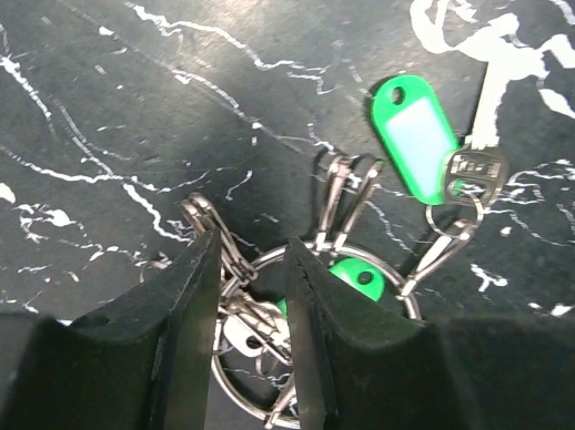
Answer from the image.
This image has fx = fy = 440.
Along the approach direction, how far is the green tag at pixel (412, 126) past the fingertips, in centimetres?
3.0 cm
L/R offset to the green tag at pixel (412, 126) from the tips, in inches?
2.2 in to the right
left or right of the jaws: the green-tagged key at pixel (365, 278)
Right
